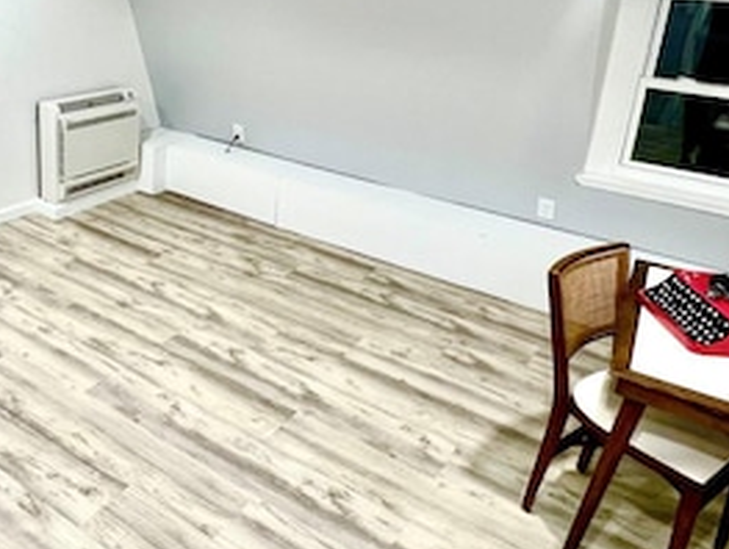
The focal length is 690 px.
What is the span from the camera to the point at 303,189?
4034 mm

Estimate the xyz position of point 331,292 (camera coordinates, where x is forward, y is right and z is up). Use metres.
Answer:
(3.55, -0.21, -0.07)

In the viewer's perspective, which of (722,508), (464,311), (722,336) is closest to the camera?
(722,336)

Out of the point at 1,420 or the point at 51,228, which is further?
the point at 51,228

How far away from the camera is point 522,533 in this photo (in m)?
2.29

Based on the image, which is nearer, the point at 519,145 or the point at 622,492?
the point at 622,492

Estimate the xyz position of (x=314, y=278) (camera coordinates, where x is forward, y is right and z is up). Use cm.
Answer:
(366, -30, 0)

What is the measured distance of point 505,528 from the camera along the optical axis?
7.56ft

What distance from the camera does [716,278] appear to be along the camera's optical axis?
2232 millimetres

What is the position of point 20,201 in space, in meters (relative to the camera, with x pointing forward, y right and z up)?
(3.77, -2.05, 0.44)

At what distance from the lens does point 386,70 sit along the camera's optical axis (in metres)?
3.45

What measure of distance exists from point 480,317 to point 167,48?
2487 mm

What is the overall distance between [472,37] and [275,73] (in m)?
1.22

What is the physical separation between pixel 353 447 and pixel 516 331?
1190 millimetres

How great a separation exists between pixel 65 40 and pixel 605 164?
2.92 m

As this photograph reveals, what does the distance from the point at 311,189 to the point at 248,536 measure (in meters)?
2.29

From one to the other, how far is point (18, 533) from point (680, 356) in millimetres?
1832

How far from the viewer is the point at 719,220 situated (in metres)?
3.23

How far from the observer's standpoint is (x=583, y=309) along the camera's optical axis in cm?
214

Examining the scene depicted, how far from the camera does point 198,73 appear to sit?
4.17 metres

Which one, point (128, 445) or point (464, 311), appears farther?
point (464, 311)

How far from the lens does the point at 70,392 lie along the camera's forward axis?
249 centimetres

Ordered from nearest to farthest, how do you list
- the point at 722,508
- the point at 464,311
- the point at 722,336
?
1. the point at 722,336
2. the point at 722,508
3. the point at 464,311
